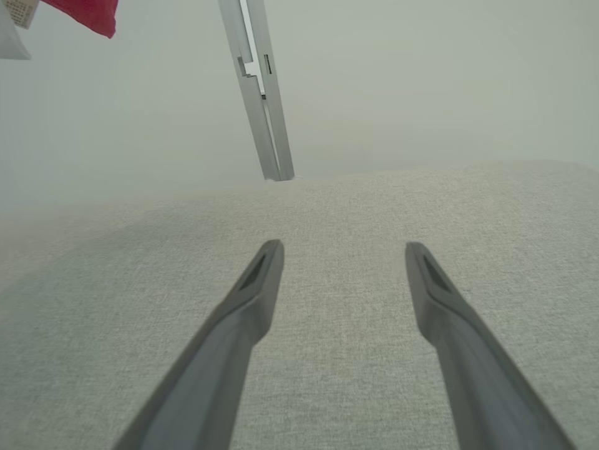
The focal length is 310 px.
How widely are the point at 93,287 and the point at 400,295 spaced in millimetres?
262

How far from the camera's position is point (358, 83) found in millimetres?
616

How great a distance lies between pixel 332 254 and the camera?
26.9cm

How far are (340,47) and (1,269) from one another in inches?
23.70

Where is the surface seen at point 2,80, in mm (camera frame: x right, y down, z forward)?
(-643, -312, 699)

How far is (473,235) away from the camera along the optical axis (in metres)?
0.264

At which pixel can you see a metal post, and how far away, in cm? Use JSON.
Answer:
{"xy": [261, 94], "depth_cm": 65.6}

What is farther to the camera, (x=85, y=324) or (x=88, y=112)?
(x=88, y=112)

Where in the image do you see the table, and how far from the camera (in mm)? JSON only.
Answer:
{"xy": [333, 219], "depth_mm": 317}

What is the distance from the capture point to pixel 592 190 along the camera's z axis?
12.06 inches

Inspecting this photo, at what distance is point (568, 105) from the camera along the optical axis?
1.911ft

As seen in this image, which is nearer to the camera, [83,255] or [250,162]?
[83,255]

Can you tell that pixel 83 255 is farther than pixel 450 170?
No

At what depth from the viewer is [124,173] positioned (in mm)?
792

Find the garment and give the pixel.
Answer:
(87,14)

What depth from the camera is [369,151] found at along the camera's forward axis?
691mm

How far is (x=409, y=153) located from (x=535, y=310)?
1.787 feet

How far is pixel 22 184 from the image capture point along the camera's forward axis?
2.770 feet

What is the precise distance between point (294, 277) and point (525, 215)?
232 mm

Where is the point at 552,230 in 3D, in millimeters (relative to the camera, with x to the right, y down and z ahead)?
(230, 5, 255)
